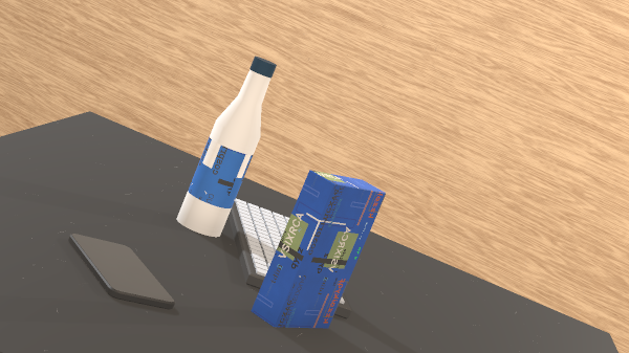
**Question:** Quick one: depth of the spot at (x=202, y=217) (m)? Round it. Just the number.
**Answer:** 1.6

**Question:** Report the depth value at the spot at (x=111, y=246). Report lengths in m. Round it. Just the number.
**Answer:** 1.3

**Question:** How much deeper does the bottle at (x=226, y=155) sit in the image than the phone at (x=121, y=271) (m)? Round it. Just the number.
**Answer:** 0.3

